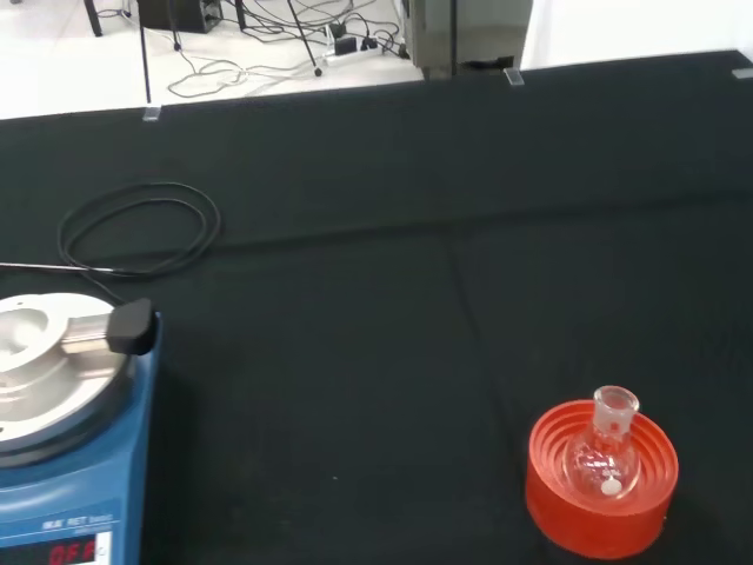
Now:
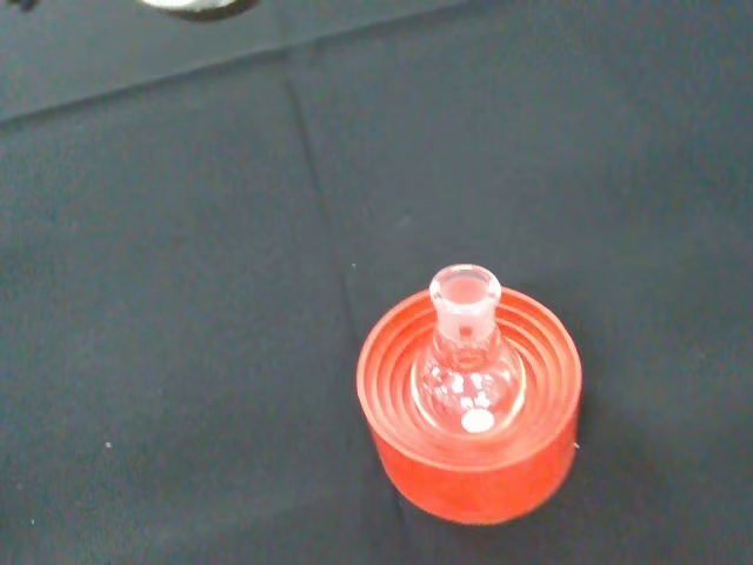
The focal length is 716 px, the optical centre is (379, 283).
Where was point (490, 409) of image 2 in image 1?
[619, 479]
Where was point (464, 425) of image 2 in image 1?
[601, 488]
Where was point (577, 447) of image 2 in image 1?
[665, 519]
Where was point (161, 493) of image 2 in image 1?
[379, 514]
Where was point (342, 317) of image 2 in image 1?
[496, 414]
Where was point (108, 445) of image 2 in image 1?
[339, 478]
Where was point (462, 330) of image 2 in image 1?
[612, 424]
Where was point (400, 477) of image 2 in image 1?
[552, 520]
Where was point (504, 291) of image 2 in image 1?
[624, 408]
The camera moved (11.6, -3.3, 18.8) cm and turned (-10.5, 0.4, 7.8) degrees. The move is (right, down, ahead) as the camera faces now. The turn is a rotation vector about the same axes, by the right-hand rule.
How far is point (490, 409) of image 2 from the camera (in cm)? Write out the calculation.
Match in image 1: (619, 479)
Lens distortion: small
Corrected for the turn = (619, 479) rotated by (10.5, -0.4, -7.8) degrees = (622, 311)
Shift in x = 622 - 490 = 132 px
Pixels from centre = 622 - 379 = 243 px
Depth = (focal length · move right - pixels from centre · move ahead) / shift = (716 · 11.6 - 243 · 18.8) / 132 = (8305.6 - 4568.4) / 132 = 3737.2 / 132 = 28.3 cm
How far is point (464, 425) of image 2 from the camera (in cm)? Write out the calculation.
Match in image 1: (601, 488)
Lens distortion: small
Corrected for the turn = (601, 488) rotated by (10.5, -0.4, -7.8) degrees = (605, 322)
Shift in x = 605 - 464 = 141 px
Pixels from centre = 605 - 379 = 226 px
Depth = (focal length · move right - pixels from centre · move ahead) / shift = (716 · 11.6 - 226 · 18.8) / 141 = (8305.6 - 4248.8) / 141 = 4056.8 / 141 = 28.8 cm
